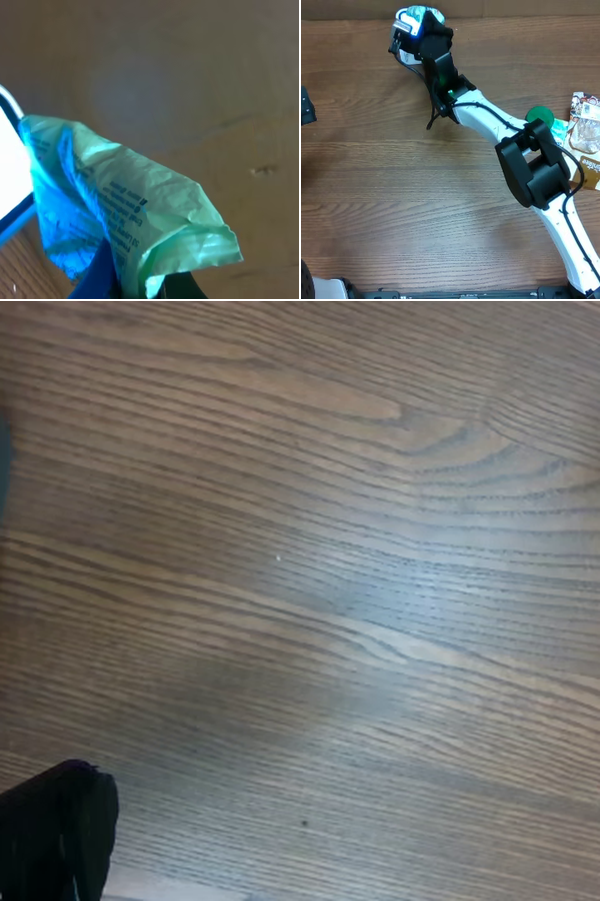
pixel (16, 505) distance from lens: 12 inches.
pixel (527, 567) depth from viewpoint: 12 inches.
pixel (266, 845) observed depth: 12 inches.
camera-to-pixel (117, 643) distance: 12 inches.
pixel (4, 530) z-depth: 12 inches.
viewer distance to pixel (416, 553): 12 inches.
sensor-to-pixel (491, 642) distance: 12 inches.
